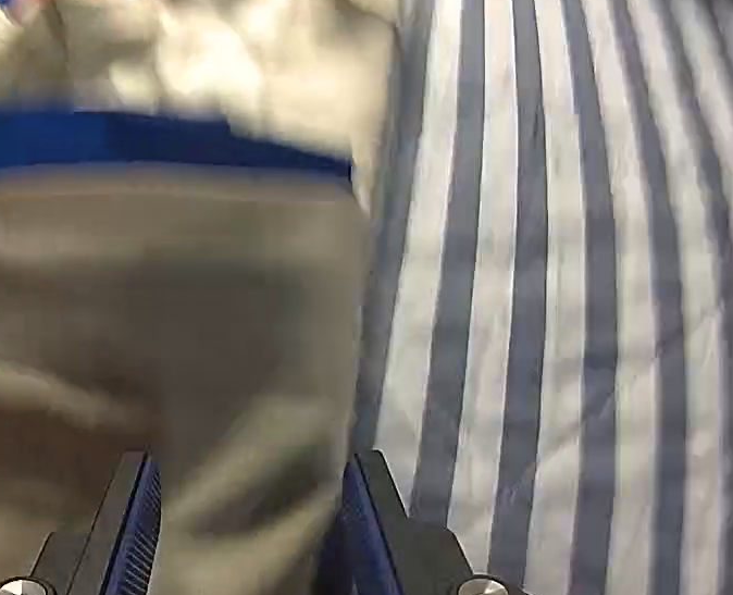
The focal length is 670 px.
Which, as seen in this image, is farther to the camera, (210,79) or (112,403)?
(210,79)

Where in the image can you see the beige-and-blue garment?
[47,315]

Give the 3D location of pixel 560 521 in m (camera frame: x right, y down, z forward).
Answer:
(0.049, 0.054, 0.153)

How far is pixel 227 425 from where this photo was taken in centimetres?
14.9

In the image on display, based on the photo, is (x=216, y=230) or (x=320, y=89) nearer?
(x=216, y=230)

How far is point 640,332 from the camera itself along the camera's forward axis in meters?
0.177

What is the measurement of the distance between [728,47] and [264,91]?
0.191m

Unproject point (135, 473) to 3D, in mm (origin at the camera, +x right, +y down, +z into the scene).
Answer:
(-38, 30, 106)

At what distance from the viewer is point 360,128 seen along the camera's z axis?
22.4cm

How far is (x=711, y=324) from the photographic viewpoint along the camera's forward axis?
0.574 ft

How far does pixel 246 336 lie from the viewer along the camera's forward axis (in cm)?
15.1

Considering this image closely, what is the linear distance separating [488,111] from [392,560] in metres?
0.175

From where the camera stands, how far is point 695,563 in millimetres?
142

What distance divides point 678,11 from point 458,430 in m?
0.208

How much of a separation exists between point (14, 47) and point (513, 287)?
221 millimetres

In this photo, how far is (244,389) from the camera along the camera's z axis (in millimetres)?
150

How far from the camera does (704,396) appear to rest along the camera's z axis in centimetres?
16.5

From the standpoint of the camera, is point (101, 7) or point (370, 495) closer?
point (370, 495)
